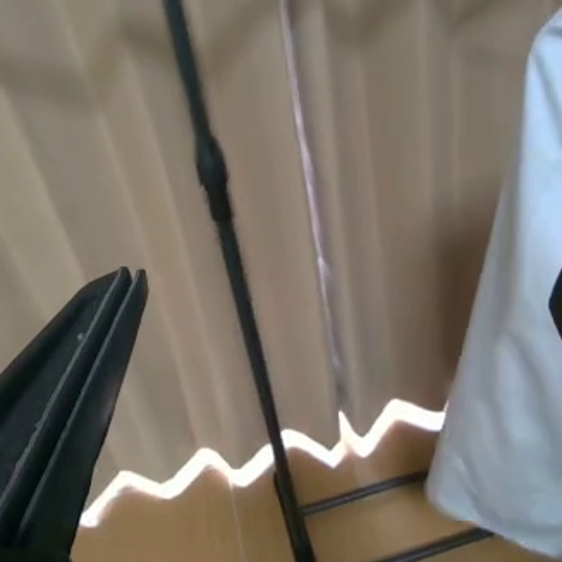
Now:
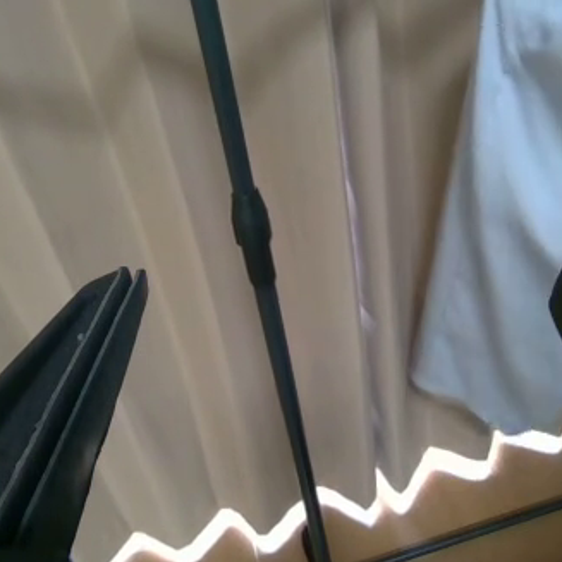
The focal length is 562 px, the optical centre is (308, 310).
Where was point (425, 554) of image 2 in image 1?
[383, 490]
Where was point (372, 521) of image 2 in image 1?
[335, 462]
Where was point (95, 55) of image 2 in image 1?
[85, 33]
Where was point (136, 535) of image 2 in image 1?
[123, 473]
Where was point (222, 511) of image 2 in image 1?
[201, 450]
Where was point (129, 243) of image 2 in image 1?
[115, 197]
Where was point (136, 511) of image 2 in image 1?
[123, 451]
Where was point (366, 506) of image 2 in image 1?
[330, 447]
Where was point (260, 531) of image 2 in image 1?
[235, 466]
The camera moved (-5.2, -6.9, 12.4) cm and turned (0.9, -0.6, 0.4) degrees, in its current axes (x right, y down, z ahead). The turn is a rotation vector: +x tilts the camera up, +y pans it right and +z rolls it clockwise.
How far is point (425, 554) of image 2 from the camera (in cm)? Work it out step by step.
Match in image 1: (383, 490)
Lens distortion: small
With the camera's turn undone = (383, 490) rotated by (-0.9, 0.6, -0.4) degrees = (391, 500)
Parallax in y = 500 - 554 = -54 px
Pixels from centre = 500 - 310 = 190 px
Depth = (focal length · move down - pixels from centre · move ahead) / parallax = (562 · (-6.9) - 190 · 12.4) / (-54) = (-3877.8 - 2356) / (-54) = -6233.8 / (-54) = 115.4 cm
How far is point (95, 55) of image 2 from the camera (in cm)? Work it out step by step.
Match in image 1: (85, 33)
Lens distortion: small
With the camera's turn undone = (85, 33) rotated by (-0.9, 0.6, -0.4) degrees = (92, 47)
Parallax in y = 47 - 55 = -8 px, too small to triangulate
Depth by eye ≈ 60.1 cm
